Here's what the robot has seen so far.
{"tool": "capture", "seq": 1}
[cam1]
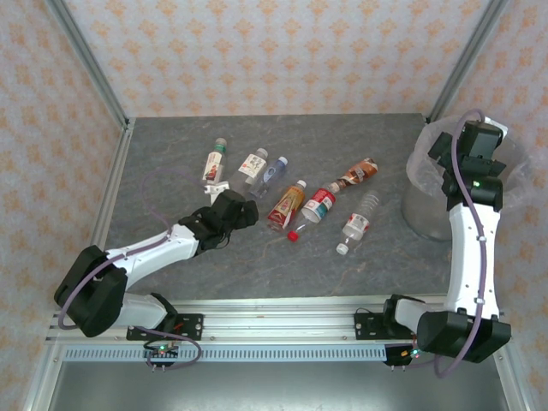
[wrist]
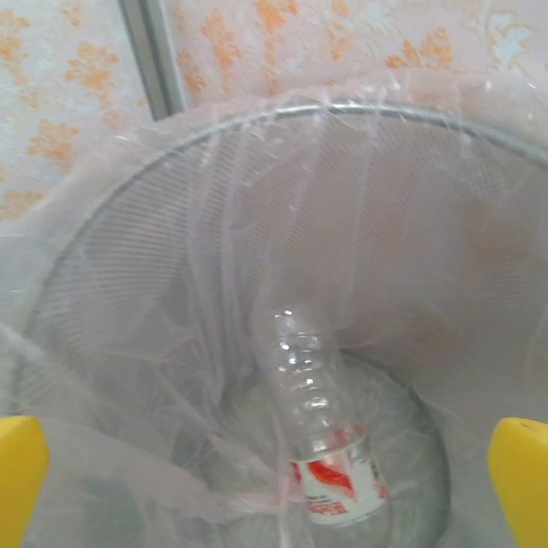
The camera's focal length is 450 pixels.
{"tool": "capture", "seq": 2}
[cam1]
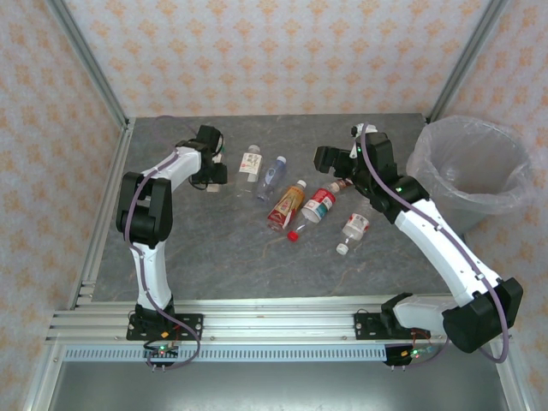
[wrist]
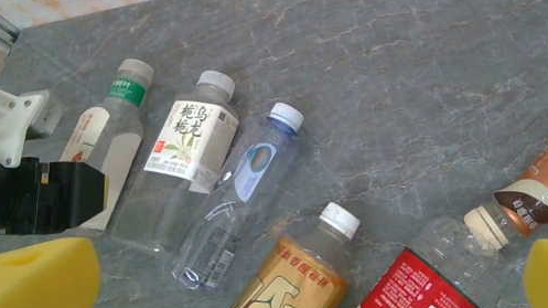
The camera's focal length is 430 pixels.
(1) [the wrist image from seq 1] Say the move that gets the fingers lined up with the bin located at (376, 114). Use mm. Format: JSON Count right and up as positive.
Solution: {"right_mm": 54, "up_mm": 45}
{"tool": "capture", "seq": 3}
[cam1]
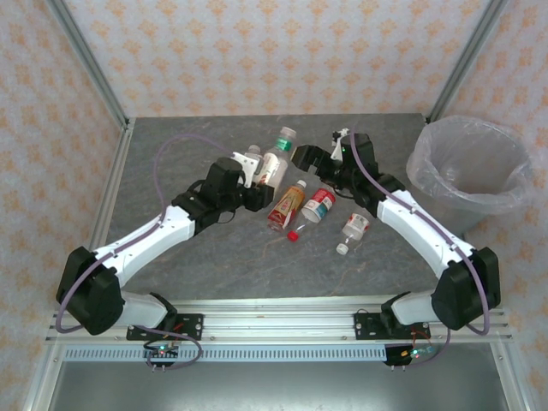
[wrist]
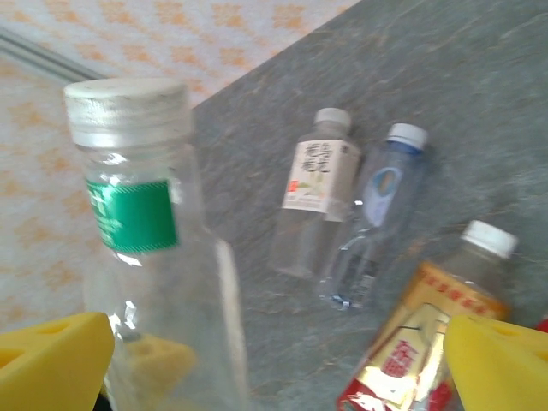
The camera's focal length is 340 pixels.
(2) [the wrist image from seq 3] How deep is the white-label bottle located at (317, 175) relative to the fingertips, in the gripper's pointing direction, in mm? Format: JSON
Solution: {"result_mm": 264}
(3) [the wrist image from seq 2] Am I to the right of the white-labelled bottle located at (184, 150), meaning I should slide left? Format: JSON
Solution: {"result": true}
